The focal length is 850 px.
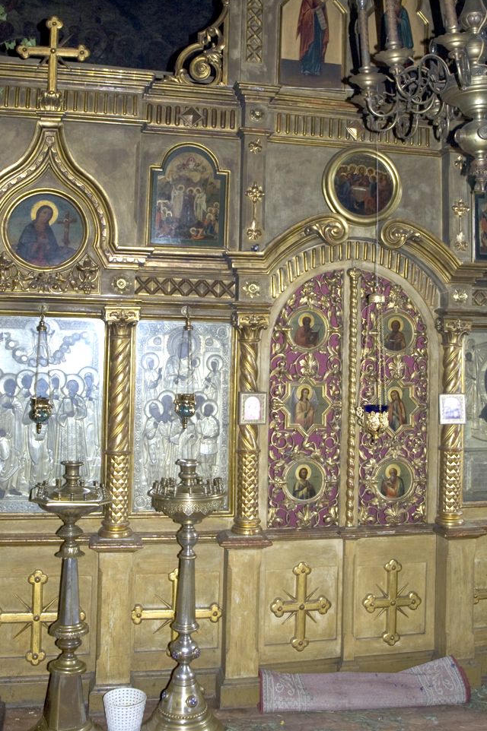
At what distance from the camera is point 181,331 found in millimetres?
5815

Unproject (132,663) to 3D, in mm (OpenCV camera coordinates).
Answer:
(-725, 1944, 5783)

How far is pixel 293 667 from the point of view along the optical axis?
6000 millimetres

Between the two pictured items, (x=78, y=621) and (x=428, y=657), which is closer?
(x=78, y=621)

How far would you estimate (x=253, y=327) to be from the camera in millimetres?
5741

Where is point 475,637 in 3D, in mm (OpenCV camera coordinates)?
(1678, 1956, 6252)

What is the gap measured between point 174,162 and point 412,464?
275 centimetres

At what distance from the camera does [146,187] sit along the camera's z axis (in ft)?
18.6

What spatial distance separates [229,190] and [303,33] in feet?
4.12

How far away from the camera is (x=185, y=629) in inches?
211

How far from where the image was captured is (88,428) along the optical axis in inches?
224

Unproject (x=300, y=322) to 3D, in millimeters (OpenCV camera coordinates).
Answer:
(400, -306, 5951)

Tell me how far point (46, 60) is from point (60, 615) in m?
3.47

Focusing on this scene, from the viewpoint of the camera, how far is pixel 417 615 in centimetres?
618

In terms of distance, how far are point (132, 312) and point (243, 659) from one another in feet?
7.89

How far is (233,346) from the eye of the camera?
5860 millimetres

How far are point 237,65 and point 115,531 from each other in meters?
3.22

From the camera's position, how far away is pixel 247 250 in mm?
5710

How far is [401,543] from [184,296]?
2.34m
